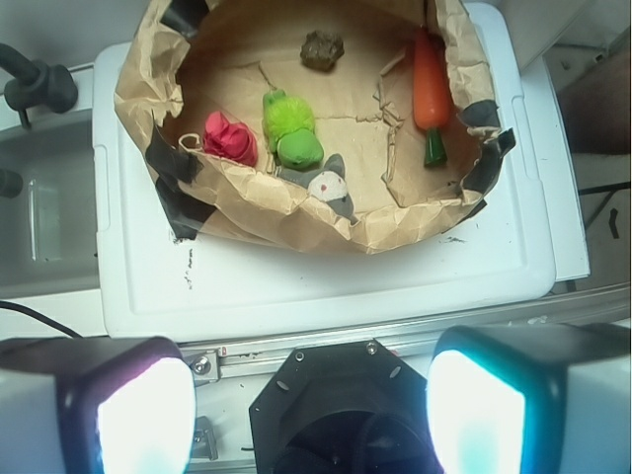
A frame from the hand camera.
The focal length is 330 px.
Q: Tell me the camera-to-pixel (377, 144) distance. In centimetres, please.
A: 29.4 centimetres
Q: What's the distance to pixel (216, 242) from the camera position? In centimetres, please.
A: 29.4 centimetres
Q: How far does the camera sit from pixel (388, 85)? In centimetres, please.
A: 29.7 centimetres
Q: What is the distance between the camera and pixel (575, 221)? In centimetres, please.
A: 30.0 centimetres
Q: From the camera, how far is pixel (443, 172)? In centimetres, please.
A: 28.3 centimetres
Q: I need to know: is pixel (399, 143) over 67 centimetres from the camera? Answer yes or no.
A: No
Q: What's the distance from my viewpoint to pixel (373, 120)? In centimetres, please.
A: 29.7 centimetres
